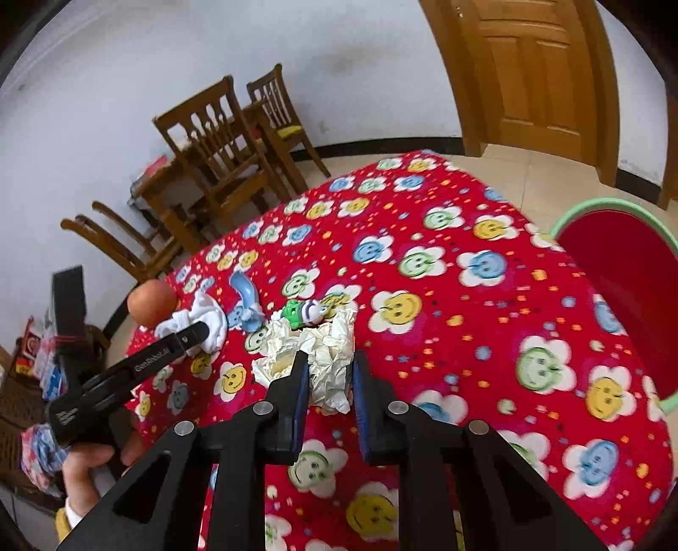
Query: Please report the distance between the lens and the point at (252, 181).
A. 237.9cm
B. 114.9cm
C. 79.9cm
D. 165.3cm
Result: B. 114.9cm
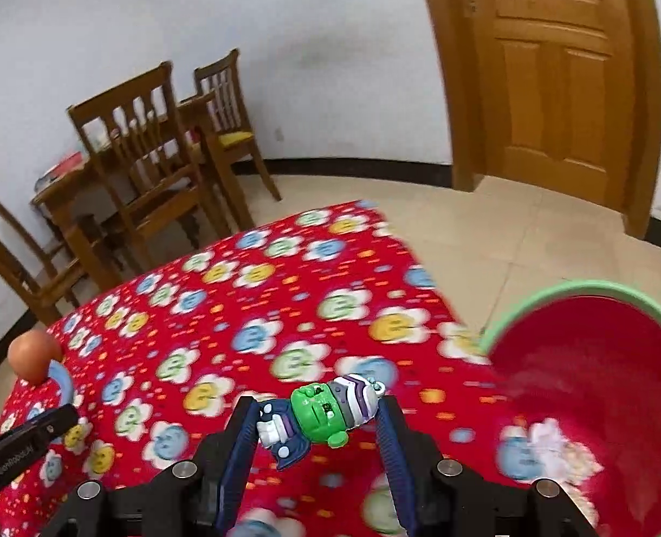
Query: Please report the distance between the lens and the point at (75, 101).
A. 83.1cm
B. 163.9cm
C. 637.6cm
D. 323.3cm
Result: B. 163.9cm
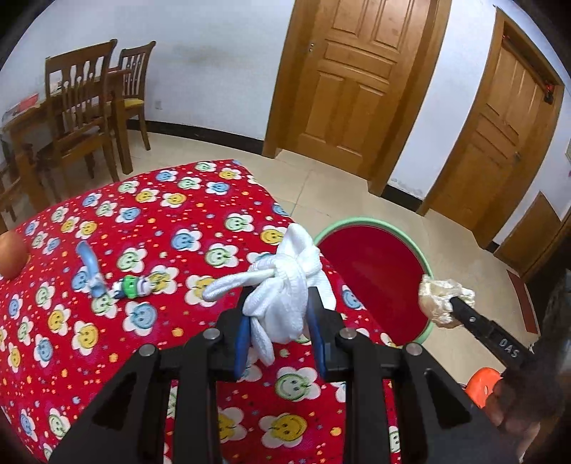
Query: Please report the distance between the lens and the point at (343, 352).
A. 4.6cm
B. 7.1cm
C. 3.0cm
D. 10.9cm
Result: B. 7.1cm
